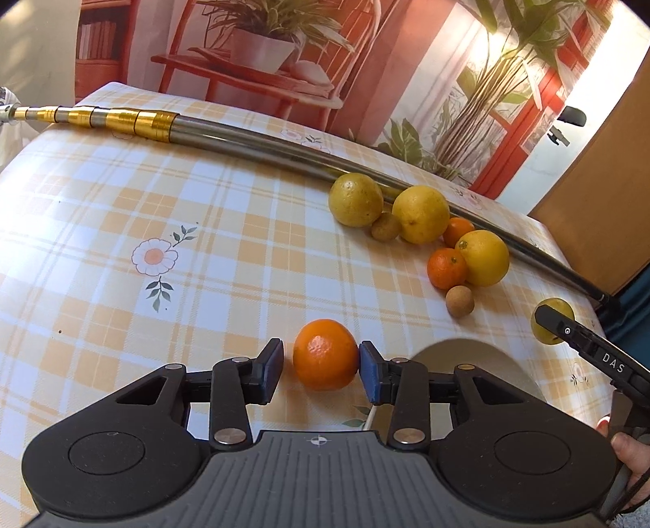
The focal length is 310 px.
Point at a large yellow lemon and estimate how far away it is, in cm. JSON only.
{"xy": [355, 200], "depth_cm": 23.4}
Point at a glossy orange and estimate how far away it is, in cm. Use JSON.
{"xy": [326, 352], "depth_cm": 13.6}
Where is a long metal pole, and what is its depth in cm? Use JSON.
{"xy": [161, 125], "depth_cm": 23.3}
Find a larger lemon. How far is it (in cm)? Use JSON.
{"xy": [421, 208], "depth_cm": 25.1}
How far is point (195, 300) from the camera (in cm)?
17.1
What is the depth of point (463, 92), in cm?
54.5
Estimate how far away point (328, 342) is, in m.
0.138
